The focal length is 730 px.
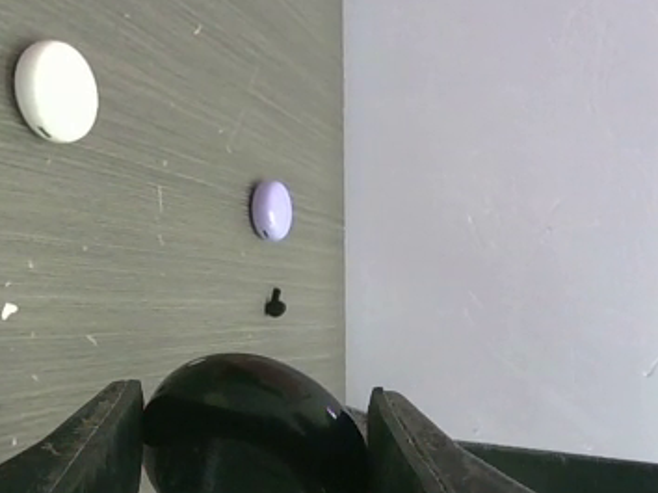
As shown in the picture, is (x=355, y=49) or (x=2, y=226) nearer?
(x=2, y=226)

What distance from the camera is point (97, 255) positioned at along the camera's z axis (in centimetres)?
40.1

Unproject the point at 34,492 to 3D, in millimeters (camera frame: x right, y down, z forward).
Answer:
(-34, 28, 80)

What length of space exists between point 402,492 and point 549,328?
0.737 meters

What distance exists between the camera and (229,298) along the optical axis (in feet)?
1.806

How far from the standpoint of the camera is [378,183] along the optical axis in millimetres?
864

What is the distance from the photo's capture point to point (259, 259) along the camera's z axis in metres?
0.606

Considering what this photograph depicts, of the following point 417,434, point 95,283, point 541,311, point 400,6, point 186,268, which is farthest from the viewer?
point 400,6

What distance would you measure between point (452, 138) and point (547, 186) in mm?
116

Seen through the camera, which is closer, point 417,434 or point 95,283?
point 417,434

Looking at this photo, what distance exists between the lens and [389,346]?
84.0cm

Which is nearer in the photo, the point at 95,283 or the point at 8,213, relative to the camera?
the point at 8,213

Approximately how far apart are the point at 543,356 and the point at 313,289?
0.860 ft

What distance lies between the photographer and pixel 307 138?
0.725 metres

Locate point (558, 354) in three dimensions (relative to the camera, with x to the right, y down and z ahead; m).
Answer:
(0.241, 0.115, 0.783)

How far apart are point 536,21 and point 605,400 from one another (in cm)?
40.9

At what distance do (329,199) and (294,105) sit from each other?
0.121 metres

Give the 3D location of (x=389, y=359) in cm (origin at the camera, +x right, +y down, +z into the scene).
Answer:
(6.8, 13.1, 83.8)

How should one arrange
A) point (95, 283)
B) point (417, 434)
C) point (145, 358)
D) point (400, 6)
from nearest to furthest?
point (417, 434) < point (95, 283) < point (145, 358) < point (400, 6)

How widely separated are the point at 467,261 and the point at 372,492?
2.459 ft

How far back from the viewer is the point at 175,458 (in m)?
0.103

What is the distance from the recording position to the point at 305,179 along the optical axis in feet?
2.344

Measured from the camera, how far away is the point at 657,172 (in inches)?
30.45
